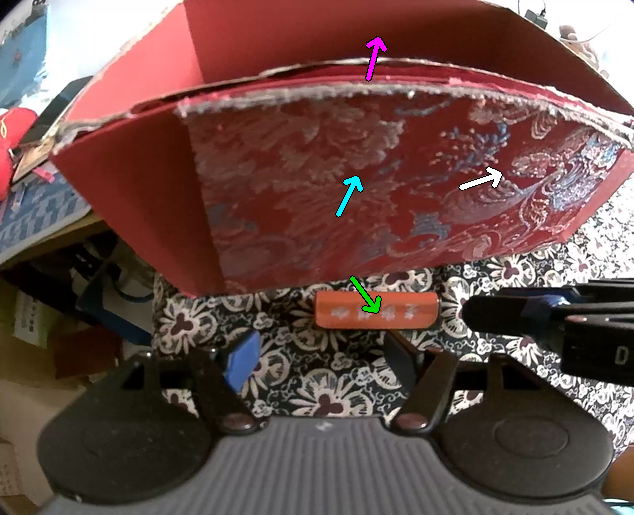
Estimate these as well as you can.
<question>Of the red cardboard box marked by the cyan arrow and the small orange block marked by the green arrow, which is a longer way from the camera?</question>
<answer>small orange block</answer>
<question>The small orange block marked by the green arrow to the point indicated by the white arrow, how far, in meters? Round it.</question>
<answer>0.09</answer>
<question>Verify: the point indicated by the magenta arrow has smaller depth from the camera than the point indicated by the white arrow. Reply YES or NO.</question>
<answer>NO</answer>
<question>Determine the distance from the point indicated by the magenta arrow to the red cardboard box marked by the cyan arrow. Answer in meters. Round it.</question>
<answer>0.20</answer>
